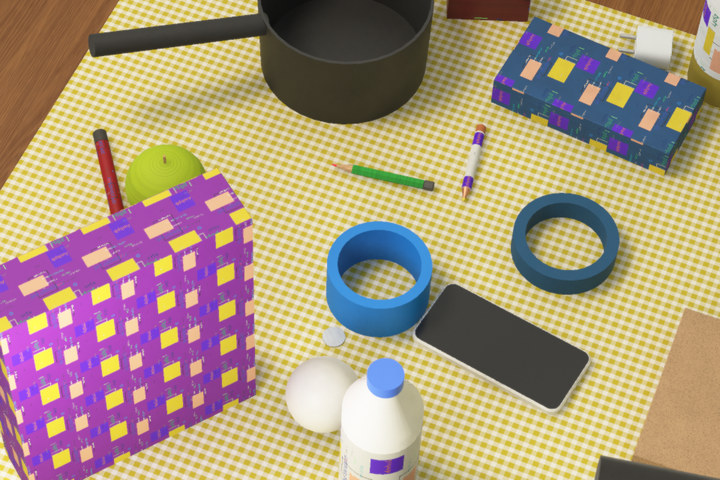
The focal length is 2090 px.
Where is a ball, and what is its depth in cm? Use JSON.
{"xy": [319, 393], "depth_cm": 178.9}
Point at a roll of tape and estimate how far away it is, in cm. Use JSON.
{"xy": [571, 211], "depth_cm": 196.8}
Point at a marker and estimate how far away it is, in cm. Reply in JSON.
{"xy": [108, 171], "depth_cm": 197.6}
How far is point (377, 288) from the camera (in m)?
1.927
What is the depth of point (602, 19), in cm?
212.0
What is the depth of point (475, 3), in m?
2.093
